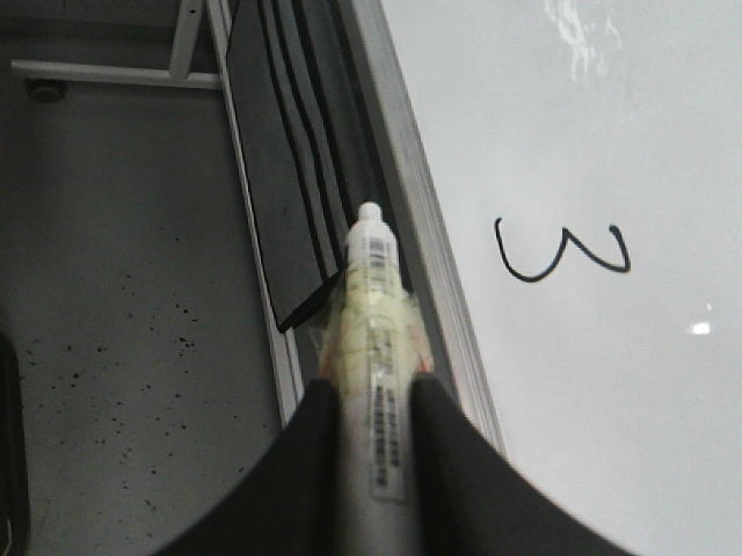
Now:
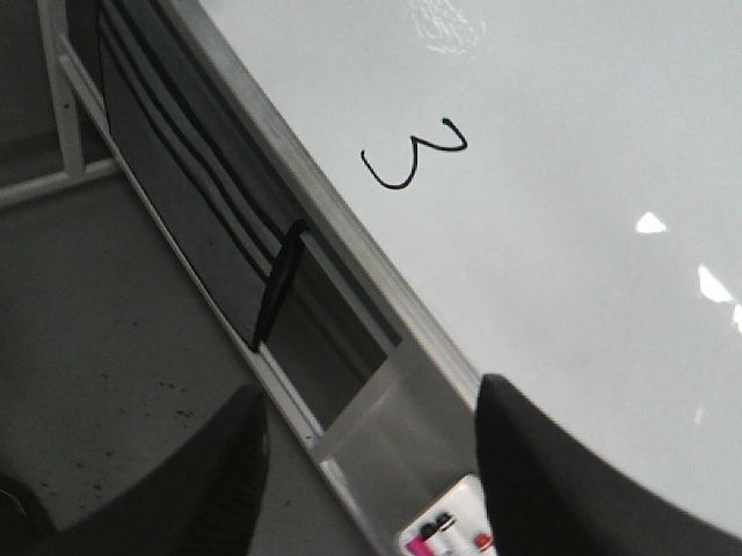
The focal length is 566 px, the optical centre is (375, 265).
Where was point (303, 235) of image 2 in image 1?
hidden
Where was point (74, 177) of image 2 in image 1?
[175, 80]
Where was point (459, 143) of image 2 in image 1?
[621, 262]
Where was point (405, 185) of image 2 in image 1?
[534, 280]
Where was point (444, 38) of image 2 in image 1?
[653, 136]
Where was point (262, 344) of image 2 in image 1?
[290, 329]
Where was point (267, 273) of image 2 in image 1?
[329, 274]
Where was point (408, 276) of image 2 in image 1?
[494, 379]
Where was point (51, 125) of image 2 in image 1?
[172, 19]
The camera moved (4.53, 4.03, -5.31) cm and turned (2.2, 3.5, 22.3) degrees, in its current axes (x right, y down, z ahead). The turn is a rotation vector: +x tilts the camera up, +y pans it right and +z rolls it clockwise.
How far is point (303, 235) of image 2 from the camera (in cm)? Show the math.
Same point in image 1: hidden, so can't triangulate
Depth by eye ≈ 50.0 cm
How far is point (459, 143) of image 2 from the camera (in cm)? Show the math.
Same point in image 1: (621, 262)
Lens distortion: small
Corrected for the turn = (621, 262) rotated by (-2.2, -3.5, -22.3) degrees = (566, 199)
Parallax in x = 566 − 459 = 107 px
Pixels from centre = 566 − 375 = 191 px
Depth = (focal length × move right − pixels from centre × move ahead) ÷ parallax = (566 × 4.53 − 191 × (-5.31)) ÷ 107 = (2563.98 − (-1014.21)) ÷ 107 = 3578.19 ÷ 107 = 33.4 cm
